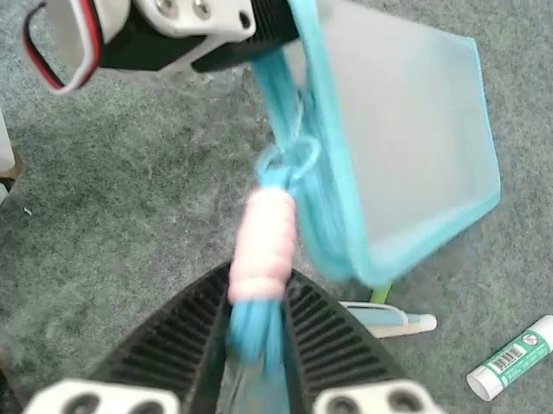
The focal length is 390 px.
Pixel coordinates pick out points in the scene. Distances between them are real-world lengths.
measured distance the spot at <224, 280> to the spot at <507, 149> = 28.8 centimeters
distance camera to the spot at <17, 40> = 24.0 centimeters
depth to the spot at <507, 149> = 31.5 centimeters
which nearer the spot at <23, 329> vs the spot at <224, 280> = The spot at <224, 280>
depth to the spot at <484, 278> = 29.1 centimeters
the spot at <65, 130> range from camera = 23.9 centimeters
